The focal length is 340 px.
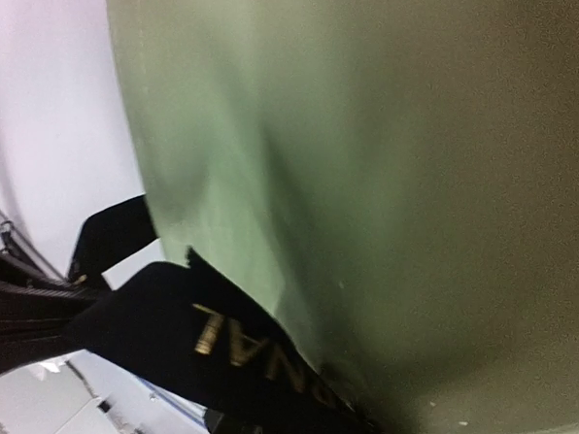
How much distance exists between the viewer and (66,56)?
16.9 centimetres

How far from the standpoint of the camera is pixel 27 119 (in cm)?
23.6

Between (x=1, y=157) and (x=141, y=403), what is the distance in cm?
41.9

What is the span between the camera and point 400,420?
9.0 centimetres

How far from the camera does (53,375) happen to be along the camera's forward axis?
126.1cm

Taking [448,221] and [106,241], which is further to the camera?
[106,241]

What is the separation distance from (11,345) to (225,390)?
0.218 feet

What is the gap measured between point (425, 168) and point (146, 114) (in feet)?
0.322

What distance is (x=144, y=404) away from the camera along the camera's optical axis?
42.2 cm

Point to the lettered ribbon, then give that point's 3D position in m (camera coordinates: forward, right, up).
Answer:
(218, 339), at (0.067, -0.015, -0.026)

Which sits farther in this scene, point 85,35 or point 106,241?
point 85,35

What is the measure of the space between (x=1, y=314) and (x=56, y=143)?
8.15 inches

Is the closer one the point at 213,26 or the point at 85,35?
the point at 213,26

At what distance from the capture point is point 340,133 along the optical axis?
0.064m

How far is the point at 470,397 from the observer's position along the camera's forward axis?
0.243 feet

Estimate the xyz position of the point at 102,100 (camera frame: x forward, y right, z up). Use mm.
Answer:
(170, -111, 70)

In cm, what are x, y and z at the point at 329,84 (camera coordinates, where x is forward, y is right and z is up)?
(6.1, 0.8, 2.5)

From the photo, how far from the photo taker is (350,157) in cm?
6.6
